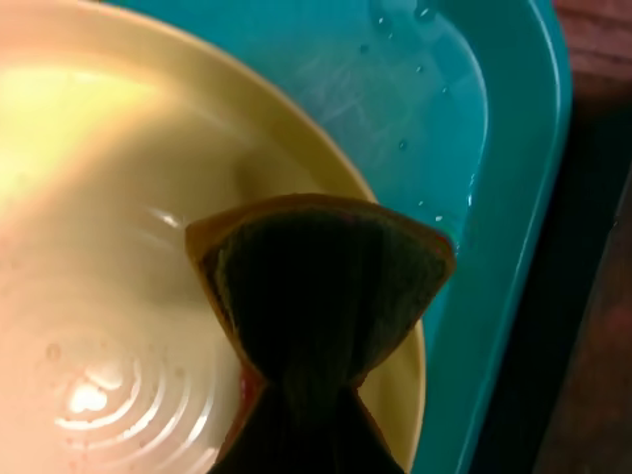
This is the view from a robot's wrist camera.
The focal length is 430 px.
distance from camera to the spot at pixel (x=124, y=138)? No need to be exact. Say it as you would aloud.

One hundred eight millimetres

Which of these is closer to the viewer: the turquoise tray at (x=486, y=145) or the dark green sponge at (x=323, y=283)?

The dark green sponge

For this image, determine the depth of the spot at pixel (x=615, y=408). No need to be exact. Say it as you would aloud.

One hundred forty-seven millimetres

